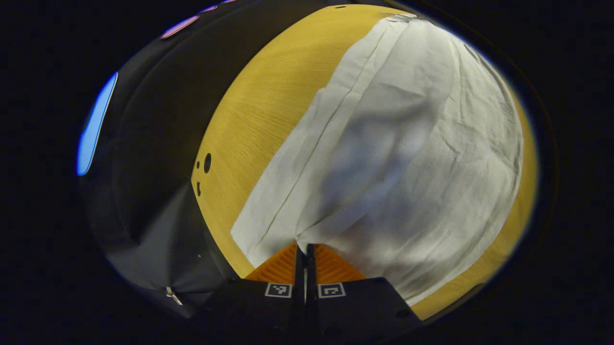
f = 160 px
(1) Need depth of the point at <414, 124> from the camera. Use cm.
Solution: 9.7
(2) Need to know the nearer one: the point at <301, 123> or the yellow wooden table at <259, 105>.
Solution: point at <301, 123>
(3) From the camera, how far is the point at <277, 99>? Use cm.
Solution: 20.9
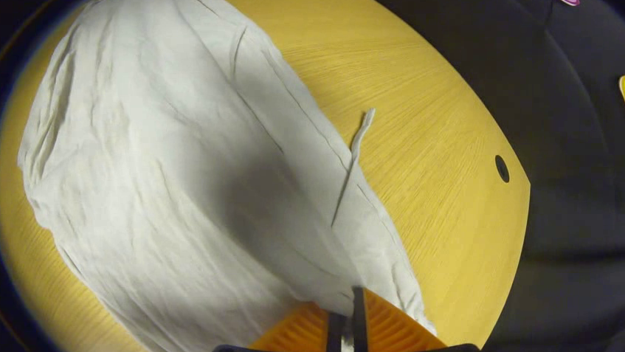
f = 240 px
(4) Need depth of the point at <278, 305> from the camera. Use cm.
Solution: 11.8
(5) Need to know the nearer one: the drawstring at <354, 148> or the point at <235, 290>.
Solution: point at <235, 290>
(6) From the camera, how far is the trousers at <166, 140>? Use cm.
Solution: 12.8
